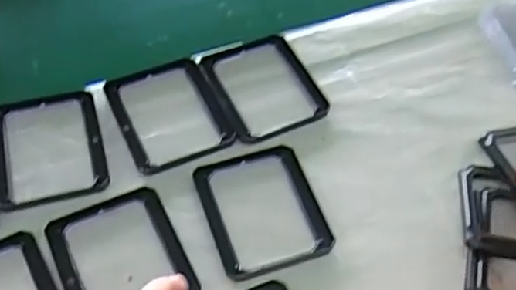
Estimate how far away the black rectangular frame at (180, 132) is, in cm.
41.3
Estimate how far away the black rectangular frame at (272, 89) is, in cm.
43.0
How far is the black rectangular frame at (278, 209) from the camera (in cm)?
37.6
